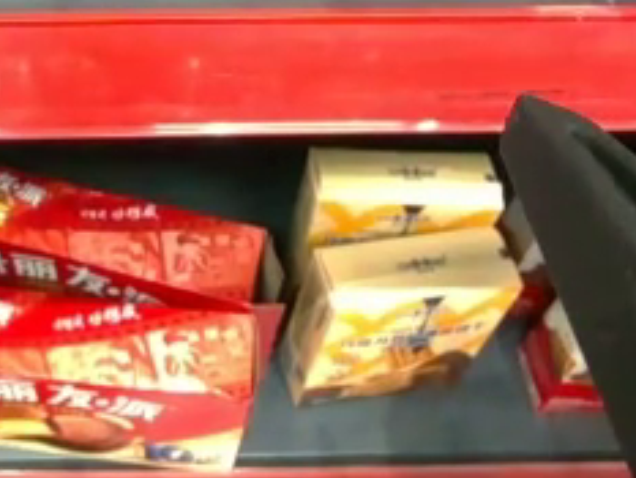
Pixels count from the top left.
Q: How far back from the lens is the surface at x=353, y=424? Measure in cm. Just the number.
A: 64.3
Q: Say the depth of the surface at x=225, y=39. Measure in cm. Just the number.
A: 28.5
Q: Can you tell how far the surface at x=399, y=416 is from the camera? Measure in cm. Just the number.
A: 65.4
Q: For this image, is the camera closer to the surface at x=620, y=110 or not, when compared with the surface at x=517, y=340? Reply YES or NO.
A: YES
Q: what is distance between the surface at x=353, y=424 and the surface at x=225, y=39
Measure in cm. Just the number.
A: 40.8
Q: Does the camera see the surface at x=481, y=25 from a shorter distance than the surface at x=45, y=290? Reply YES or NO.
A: YES
